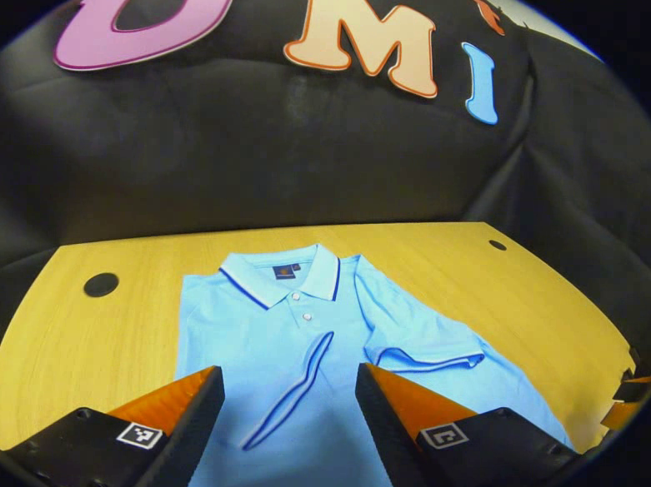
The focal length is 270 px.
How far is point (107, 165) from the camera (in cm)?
29.5
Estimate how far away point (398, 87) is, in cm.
34.3
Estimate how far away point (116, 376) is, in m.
0.178
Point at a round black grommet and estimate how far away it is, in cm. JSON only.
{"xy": [102, 284], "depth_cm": 28.4}
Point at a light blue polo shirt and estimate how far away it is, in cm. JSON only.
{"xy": [298, 313], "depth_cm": 27.6}
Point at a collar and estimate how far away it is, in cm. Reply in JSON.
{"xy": [265, 290], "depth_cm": 30.2}
